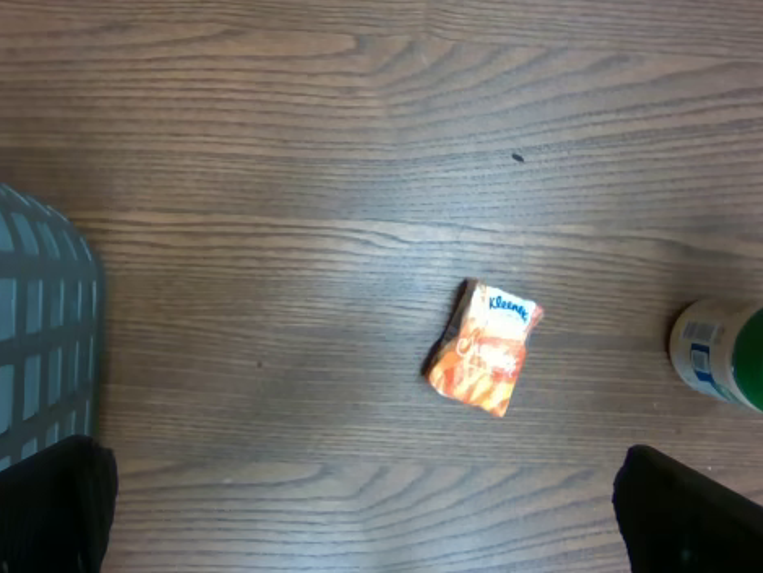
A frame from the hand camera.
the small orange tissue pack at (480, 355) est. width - 0.049 m
